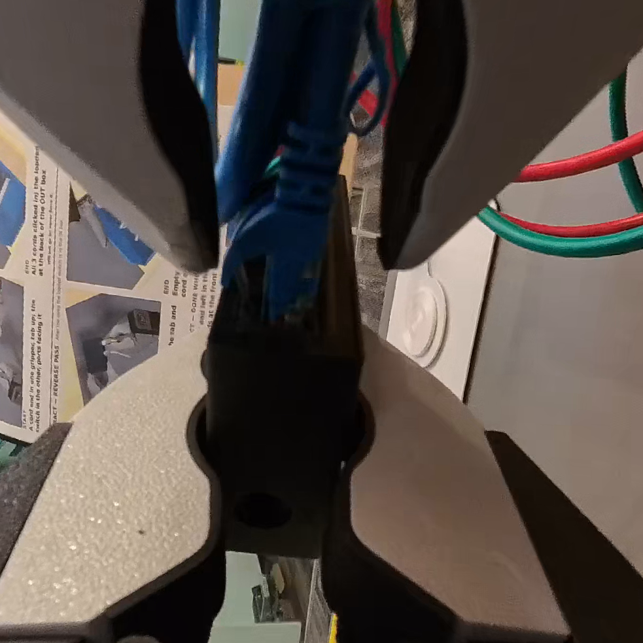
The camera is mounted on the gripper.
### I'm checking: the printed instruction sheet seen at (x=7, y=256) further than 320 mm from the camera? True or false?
true

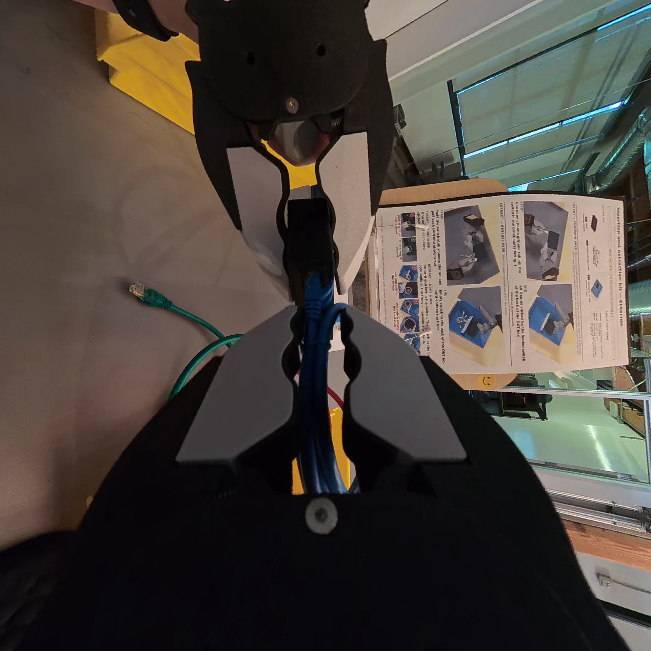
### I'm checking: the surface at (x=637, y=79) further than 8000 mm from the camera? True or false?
false

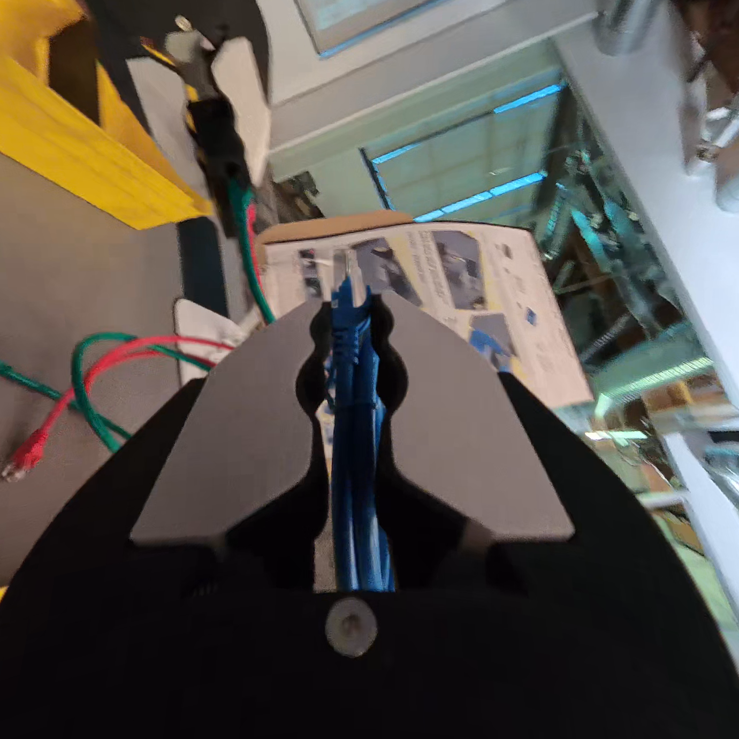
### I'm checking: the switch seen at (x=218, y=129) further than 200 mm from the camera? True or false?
true

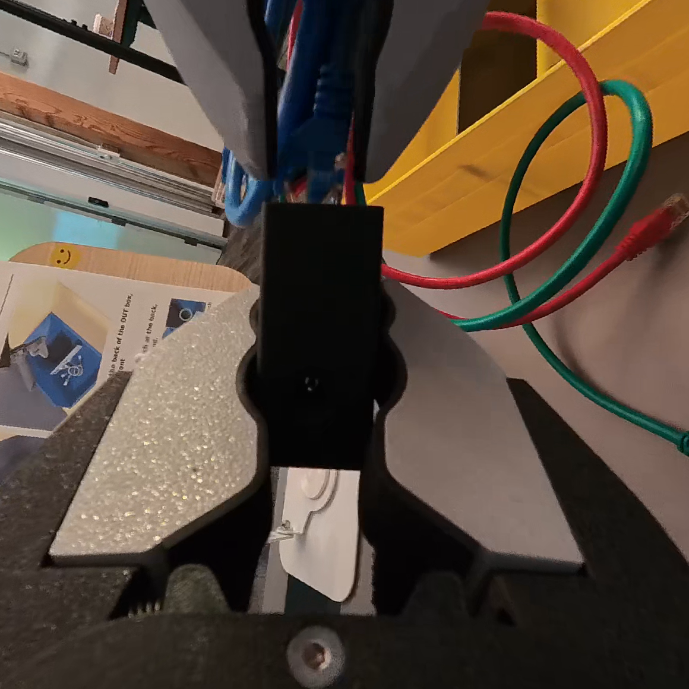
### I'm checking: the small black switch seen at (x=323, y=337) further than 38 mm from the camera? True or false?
true

